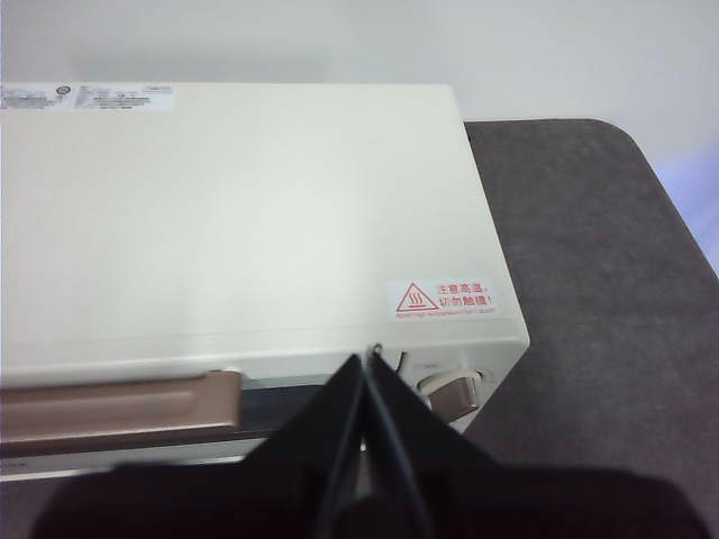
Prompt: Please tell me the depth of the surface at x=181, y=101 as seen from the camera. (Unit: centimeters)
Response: 32.5 centimeters

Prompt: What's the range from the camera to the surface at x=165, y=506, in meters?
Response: 0.053 meters

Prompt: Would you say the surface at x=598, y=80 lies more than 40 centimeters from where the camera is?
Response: yep

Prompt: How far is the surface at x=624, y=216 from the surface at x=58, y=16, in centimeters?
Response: 62.2 centimeters

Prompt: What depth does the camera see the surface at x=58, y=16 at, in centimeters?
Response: 47.5 centimeters

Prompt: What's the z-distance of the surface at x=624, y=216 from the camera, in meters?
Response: 0.588 meters

